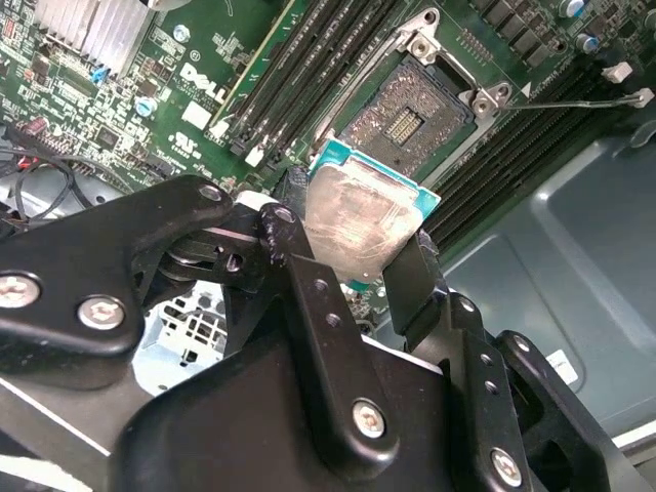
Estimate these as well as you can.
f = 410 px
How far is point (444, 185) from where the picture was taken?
246 millimetres from the camera.
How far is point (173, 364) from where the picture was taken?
226 millimetres from the camera.
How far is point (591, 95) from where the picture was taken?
214 millimetres from the camera.
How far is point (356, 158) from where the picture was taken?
133 millimetres from the camera.
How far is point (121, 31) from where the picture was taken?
196 millimetres from the camera.
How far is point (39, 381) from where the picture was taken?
55 millimetres from the camera.
